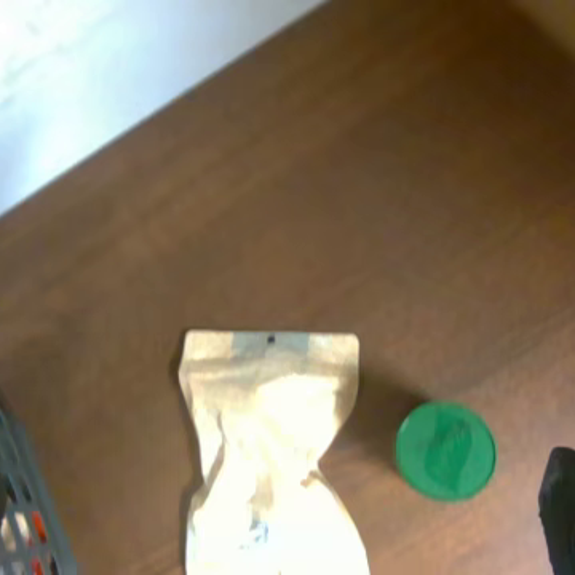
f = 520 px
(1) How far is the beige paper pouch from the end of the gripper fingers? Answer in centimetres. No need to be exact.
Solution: That's about 34 cm.
